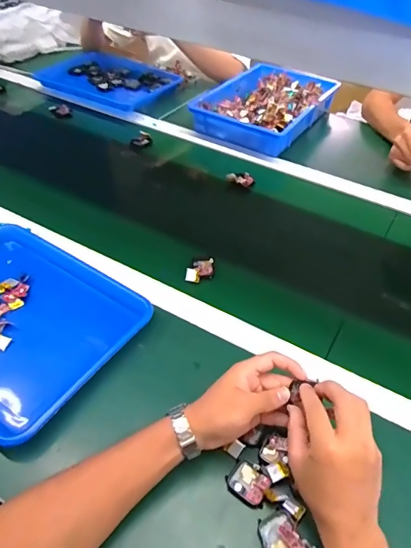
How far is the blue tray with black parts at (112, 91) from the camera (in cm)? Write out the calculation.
Opposite edges: (33, 74), (182, 81)
Actual span ≈ 41.3 cm
Span in pixels = √((182 − 33)² + (81 − 74)²) = 149 px
Focal length ≈ 430 px
Distance from the camera = focal length × actual span / span in pixels = 430 × 41.3 / 149 = 119.2 cm
